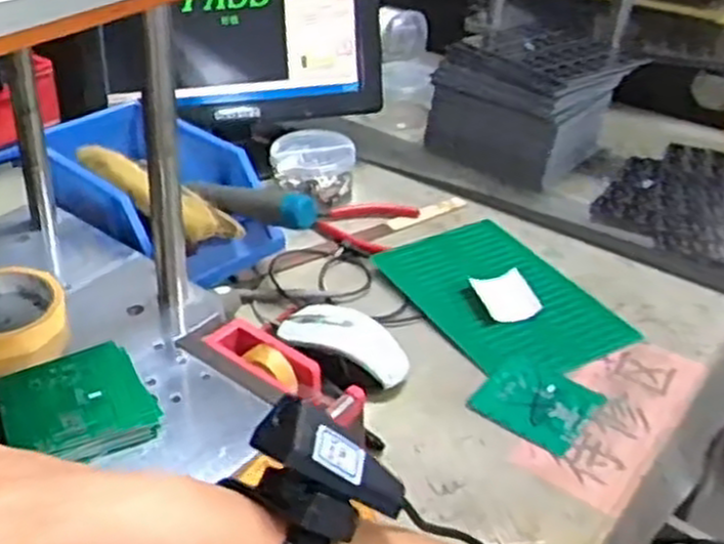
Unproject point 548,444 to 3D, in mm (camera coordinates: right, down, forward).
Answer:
(139, 130, 674)

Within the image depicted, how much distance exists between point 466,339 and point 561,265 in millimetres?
168

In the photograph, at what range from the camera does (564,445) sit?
67.3cm

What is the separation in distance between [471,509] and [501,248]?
321 mm

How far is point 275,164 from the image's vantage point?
0.946m

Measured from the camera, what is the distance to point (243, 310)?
0.755m

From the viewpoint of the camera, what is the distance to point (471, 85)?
1016 millimetres

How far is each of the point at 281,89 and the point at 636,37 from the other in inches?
24.00

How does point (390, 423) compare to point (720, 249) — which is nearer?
point (390, 423)

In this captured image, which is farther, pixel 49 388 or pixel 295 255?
pixel 295 255

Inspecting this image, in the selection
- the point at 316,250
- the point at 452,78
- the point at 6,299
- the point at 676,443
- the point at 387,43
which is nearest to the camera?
the point at 6,299

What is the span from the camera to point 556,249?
89.9 centimetres

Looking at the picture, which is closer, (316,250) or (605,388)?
(605,388)

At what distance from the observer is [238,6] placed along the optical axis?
3.020 feet

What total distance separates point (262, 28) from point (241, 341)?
452 mm

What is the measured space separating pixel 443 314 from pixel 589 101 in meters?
0.397

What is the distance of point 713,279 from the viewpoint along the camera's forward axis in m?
0.922

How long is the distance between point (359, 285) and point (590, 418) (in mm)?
239

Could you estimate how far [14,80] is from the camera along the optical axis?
2.089 feet

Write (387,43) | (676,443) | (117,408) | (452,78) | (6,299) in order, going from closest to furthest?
(117,408) < (6,299) < (676,443) < (452,78) < (387,43)

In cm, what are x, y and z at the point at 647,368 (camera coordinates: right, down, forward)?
(23.8, 7.9, 75.6)

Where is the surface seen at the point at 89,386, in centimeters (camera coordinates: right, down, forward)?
(-18.4, 7.8, 53.9)

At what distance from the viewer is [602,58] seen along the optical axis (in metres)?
1.115
